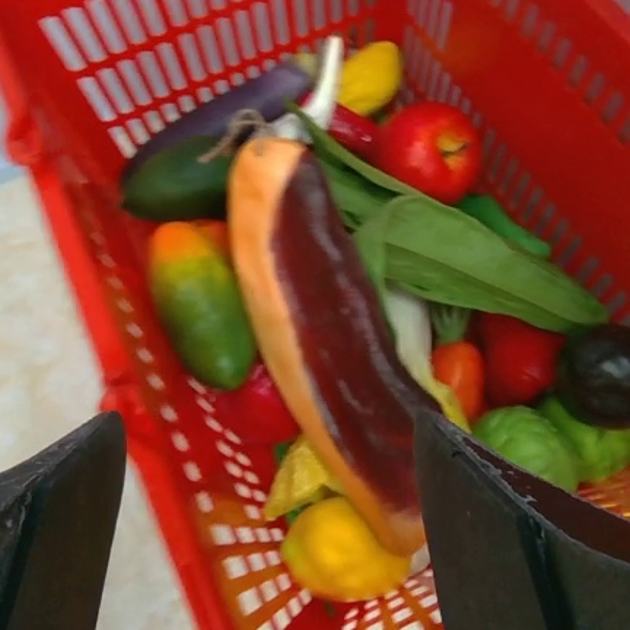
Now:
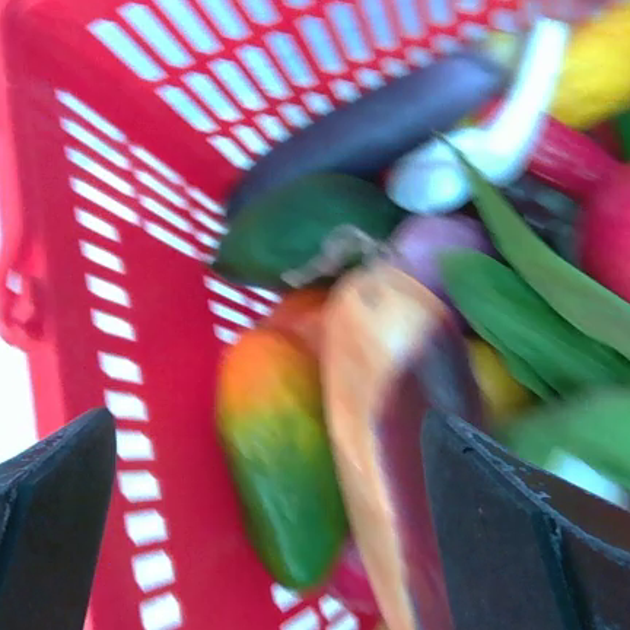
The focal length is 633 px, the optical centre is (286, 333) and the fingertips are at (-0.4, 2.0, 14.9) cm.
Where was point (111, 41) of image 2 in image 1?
[52, 35]
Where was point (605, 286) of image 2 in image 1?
[389, 174]
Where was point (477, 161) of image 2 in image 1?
[307, 115]
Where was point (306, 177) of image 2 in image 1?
[189, 138]
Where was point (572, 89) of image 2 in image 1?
[349, 92]
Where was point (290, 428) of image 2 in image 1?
[208, 268]
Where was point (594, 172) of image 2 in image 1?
[372, 134]
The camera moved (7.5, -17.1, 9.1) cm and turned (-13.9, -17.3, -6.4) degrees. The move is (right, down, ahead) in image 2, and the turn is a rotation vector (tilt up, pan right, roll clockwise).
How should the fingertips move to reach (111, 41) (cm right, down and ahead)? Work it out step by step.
Match in image 1: (52, 35)
Lens distortion: small
With the camera's turn undone = (52, 35) rotated by (13.9, 17.3, 6.4) degrees = (279, -172)
Parallax in y = -172 - 41 = -213 px
Pixels from centre = -172 - 333 = -505 px
Depth = (focal length × move down - pixels from centre × move ahead) / parallax = (633 × (-17.1) - (-505) × 9.1) / (-213) = (-10824.3 - (-4595.5)) / (-213) = -6228.8 / (-213) = 29.2 cm
Right of the camera ≈ -8.1 cm
Down from the camera ≈ -13.6 cm
Offset = (right, down, depth) - fingertips = (-8.1, -13.6, 29.2) - (-0.4, 2.0, 14.9) = (-7.7, -15.6, 14.3) cm
Between the fingers? no
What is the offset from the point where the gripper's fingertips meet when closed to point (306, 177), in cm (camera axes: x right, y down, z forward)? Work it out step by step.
Match in image 1: (189, 138)
Lens distortion: small
With the camera's turn undone = (189, 138) rotated by (13.9, 17.3, 6.4) degrees = (417, -50)
Parallax in y = -50 - 177 = -227 px
Pixels from centre = -50 - 333 = -383 px
Depth = (focal length × move down - pixels from centre × move ahead) / parallax = (633 × (-17.1) - (-383) × 9.1) / (-227) = (-10824.3 - (-3485.3)) / (-227) = -7339 / (-227) = 32.3 cm
Right of the camera = (x - centre x) × depth / focal length = (306 - 286) × 32.3 / 633 = 1.0 cm
Down from the camera = (y - centre y) × depth / focal length = (177 - 333) × 32.3 / 633 = -8.0 cm
Offset = (right, down, depth) - fingertips = (1.0, -8.0, 32.3) - (-0.4, 2.0, 14.9) = (1.4, -10.0, 17.4) cm
Between the fingers? no
